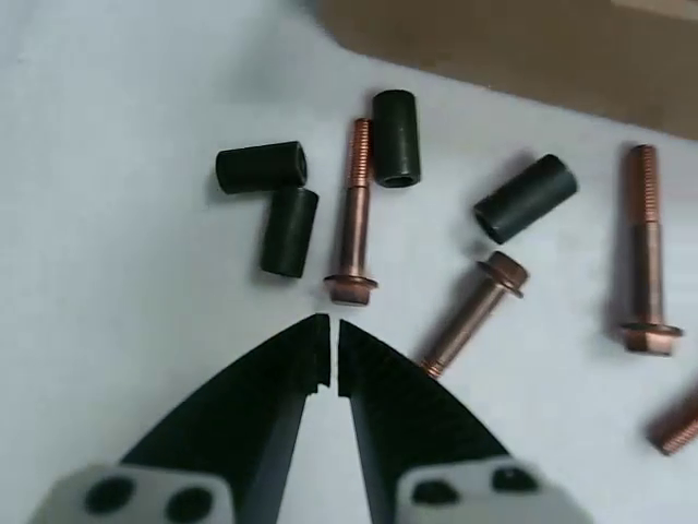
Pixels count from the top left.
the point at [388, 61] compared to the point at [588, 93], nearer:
the point at [588, 93]
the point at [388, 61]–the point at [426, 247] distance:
7.8 cm
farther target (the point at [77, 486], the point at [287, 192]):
the point at [287, 192]
